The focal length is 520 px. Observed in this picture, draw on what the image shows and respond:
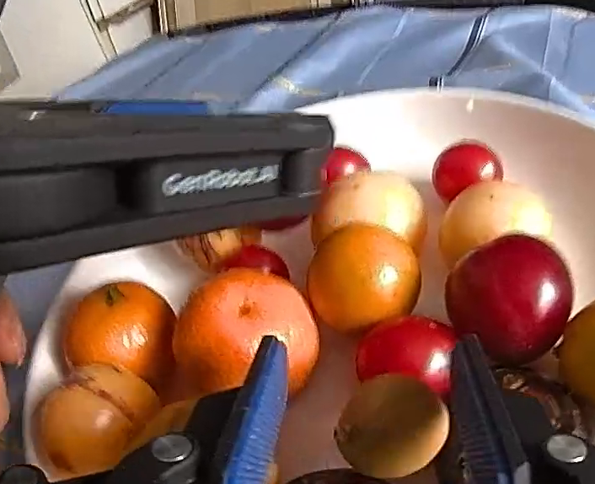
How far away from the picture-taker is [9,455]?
0.634 ft

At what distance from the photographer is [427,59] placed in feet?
1.209

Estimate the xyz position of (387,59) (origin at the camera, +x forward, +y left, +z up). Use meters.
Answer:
(0.385, -0.068, 0.144)

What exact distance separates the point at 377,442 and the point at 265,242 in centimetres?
13.1

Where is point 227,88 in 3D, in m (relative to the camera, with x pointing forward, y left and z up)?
(0.432, 0.062, 0.132)

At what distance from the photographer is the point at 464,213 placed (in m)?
0.178

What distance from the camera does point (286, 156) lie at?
109 mm

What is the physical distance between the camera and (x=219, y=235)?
21.5 cm

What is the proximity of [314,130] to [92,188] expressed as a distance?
0.051 meters

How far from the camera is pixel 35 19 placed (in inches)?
47.60

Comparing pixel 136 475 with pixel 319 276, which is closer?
pixel 136 475

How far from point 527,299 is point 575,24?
345mm

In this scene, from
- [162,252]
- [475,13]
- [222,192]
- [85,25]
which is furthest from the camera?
[85,25]

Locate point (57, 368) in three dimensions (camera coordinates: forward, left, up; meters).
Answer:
(0.187, 0.097, -0.050)

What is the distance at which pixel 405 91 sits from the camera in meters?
0.252

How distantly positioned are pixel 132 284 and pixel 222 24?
51.4 centimetres

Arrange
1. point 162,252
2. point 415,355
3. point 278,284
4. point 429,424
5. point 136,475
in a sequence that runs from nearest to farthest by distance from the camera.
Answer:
point 136,475
point 429,424
point 415,355
point 278,284
point 162,252

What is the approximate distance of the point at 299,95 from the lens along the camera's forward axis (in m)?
0.376

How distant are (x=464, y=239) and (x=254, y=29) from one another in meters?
0.459

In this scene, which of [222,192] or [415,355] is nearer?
[222,192]

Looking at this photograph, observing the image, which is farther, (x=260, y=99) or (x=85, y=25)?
(x=85, y=25)

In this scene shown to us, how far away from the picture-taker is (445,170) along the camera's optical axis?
0.677 ft

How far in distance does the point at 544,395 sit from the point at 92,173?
122mm
